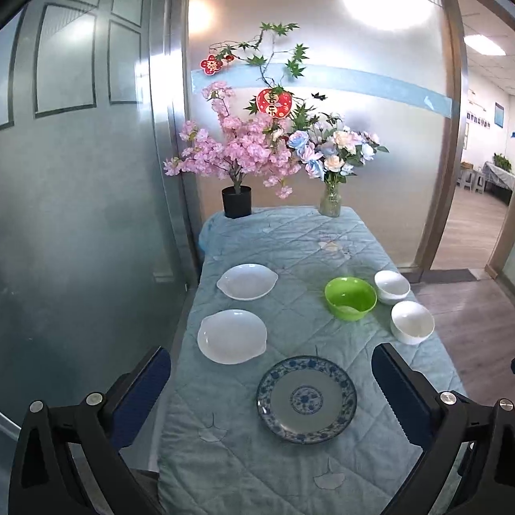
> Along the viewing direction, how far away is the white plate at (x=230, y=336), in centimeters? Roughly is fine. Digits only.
51
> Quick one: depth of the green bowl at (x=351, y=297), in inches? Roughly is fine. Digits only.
23
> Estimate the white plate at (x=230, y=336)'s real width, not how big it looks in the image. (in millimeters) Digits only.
149
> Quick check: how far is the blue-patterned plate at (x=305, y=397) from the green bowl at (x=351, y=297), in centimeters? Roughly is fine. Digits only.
28
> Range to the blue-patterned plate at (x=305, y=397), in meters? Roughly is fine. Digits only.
0.39
